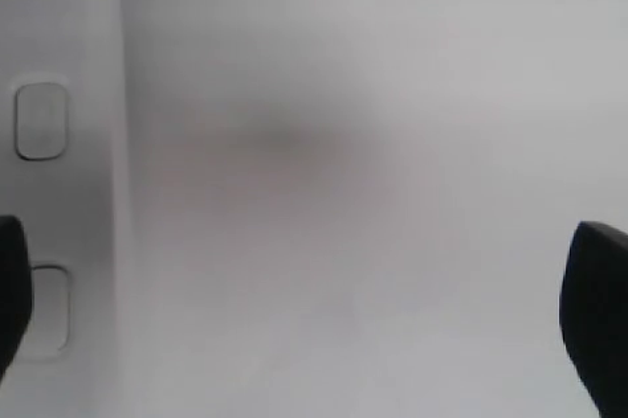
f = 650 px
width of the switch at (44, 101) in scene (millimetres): 11
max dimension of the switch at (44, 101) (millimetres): 18
